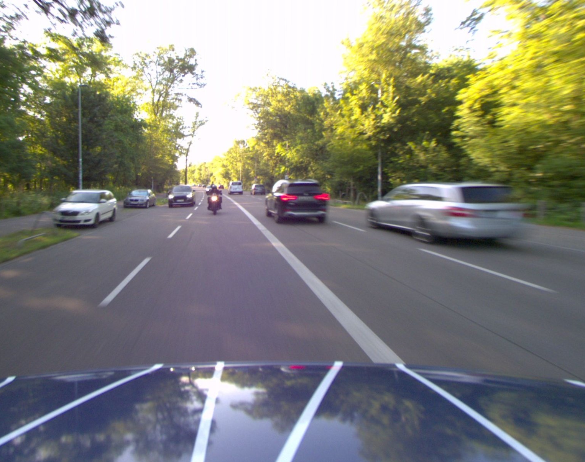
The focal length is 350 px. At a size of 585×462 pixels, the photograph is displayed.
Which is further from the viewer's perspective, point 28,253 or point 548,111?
point 548,111

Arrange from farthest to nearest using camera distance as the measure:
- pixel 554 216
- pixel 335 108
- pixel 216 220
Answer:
pixel 335 108, pixel 216 220, pixel 554 216

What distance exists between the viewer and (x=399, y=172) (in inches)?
972

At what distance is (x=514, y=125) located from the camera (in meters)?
17.7

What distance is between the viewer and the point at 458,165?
23678 mm

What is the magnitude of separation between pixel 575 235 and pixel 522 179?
13.6m

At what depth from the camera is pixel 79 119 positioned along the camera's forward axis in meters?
22.9

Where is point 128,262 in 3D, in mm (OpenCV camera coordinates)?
(-3710, 739, 7381)

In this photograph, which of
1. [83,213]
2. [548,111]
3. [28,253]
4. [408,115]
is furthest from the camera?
[408,115]

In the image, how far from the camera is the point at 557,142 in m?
19.0

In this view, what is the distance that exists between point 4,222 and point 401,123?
26.4 m

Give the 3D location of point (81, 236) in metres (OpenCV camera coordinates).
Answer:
(-7.42, 0.28, 11.10)

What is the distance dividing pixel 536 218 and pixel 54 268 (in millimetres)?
9232

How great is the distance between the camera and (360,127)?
2440cm

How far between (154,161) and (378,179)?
34.5m

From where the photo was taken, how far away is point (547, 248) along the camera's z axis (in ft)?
22.6

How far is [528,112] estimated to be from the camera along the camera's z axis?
55.3 ft

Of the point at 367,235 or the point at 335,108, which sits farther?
the point at 335,108

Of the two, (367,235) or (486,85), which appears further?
(486,85)

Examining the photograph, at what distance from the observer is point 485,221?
24.4 feet

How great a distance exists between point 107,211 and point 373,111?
19.6 metres

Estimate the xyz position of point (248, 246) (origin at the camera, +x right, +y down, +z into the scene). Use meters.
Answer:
(-1.24, 0.41, 9.21)

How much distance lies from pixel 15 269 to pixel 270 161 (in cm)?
5513
